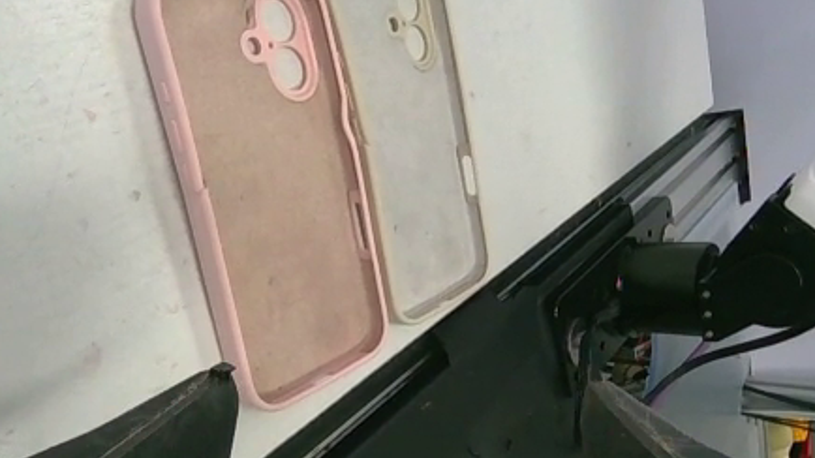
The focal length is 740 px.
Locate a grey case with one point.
[412, 132]
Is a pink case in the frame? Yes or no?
Yes
